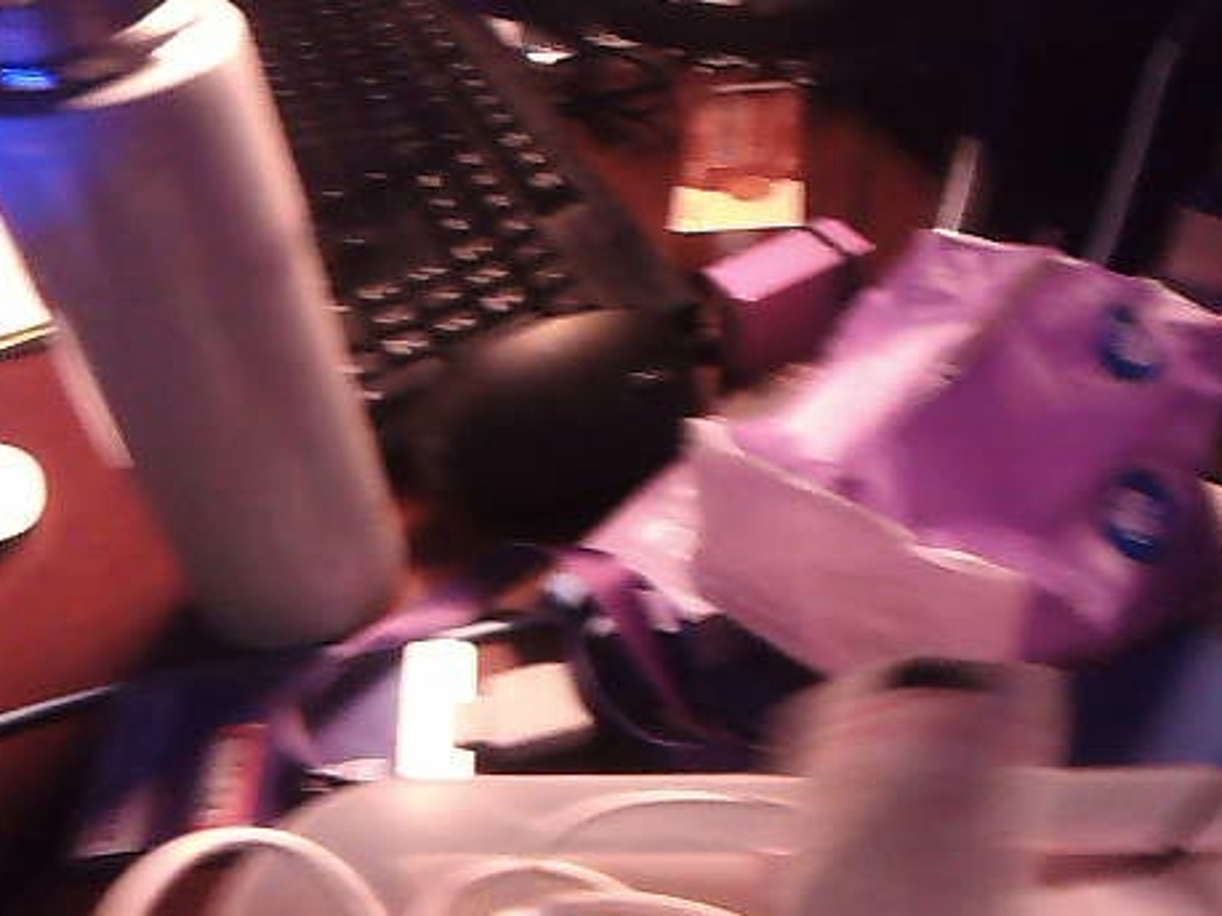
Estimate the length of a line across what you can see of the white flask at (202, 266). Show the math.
Physical size ≈ 6.2 cm
Endpoints: (60, 314), (310, 231)
Size in pixels = √((310 - 60)² + (314 - 231)²) = 263 px
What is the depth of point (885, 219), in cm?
51.7
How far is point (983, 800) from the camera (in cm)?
19.9
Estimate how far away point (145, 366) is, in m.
0.299
